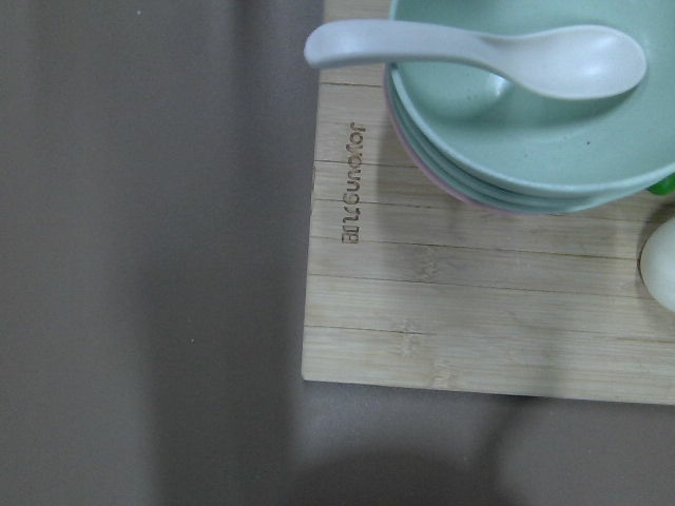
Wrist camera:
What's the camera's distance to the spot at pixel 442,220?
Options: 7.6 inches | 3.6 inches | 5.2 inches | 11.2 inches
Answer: 11.2 inches
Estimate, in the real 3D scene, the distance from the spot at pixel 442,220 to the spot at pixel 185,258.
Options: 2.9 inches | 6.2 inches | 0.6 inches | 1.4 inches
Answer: 6.2 inches
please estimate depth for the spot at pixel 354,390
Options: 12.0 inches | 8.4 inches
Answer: 12.0 inches
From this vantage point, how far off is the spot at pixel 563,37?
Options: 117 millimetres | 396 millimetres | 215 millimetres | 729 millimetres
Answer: 215 millimetres
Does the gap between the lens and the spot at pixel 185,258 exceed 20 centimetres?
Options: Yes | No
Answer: Yes
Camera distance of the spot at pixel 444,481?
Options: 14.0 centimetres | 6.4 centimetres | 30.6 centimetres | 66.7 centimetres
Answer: 30.6 centimetres
